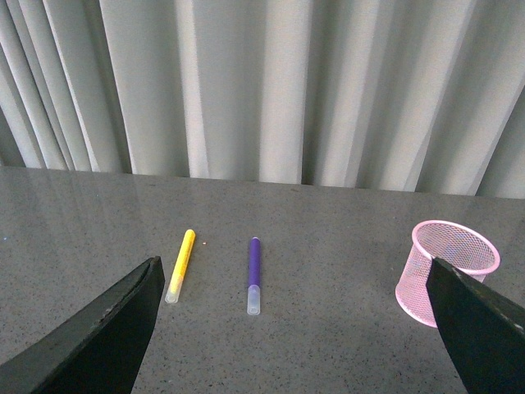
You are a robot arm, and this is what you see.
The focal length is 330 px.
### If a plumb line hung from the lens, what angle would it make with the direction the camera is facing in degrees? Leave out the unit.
60

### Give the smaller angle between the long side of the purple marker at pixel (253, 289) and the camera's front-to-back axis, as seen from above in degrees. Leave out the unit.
2

